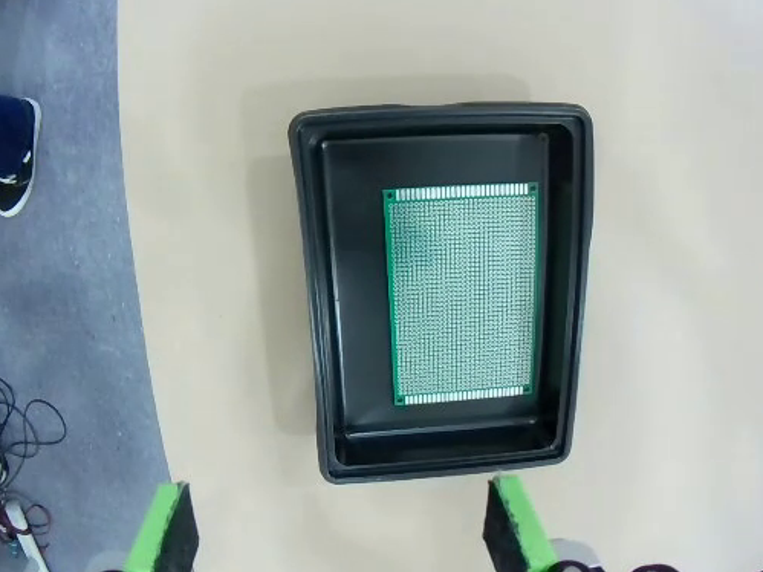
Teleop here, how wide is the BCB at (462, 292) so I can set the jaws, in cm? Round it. Around 8 centimetres across.
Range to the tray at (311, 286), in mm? That's 249 millimetres.
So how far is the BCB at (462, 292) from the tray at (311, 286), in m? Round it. That's roughly 0.08 metres.
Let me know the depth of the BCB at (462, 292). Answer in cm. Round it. Approximately 28 centimetres.
